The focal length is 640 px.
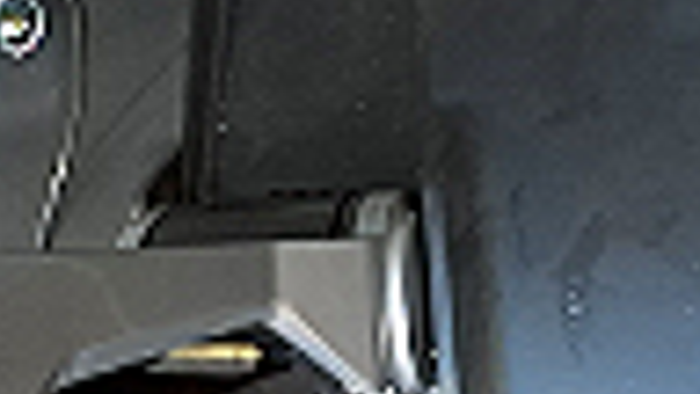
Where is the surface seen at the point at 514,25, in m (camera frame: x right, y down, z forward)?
(0.106, -0.112, 0.419)

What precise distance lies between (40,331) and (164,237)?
24.3cm

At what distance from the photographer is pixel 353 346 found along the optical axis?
30.2 centimetres

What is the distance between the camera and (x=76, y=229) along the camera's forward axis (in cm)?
50.3

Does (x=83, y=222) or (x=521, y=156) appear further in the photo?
(x=83, y=222)

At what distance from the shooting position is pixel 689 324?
365 mm

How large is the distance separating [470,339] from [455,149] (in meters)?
0.118

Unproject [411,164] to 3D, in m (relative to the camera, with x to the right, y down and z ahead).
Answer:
(0.042, -0.024, 0.450)

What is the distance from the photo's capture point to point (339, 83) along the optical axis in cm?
48.3

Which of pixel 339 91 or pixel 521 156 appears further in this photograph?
pixel 339 91

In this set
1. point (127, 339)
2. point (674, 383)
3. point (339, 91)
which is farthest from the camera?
point (339, 91)

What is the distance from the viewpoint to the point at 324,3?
507 millimetres

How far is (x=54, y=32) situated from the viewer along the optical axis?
54.3cm

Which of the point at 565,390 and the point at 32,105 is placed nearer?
the point at 565,390

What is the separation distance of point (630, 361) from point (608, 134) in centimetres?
12.9

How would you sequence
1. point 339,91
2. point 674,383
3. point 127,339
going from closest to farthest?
point 127,339 → point 674,383 → point 339,91

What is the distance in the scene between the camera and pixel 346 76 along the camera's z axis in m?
0.483

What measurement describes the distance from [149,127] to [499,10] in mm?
278

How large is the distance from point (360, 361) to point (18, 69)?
0.438m

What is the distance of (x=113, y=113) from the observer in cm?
51.1

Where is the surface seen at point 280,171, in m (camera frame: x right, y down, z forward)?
(-0.053, -0.020, 0.480)

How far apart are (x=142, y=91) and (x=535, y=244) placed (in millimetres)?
323

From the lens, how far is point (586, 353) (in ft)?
1.239
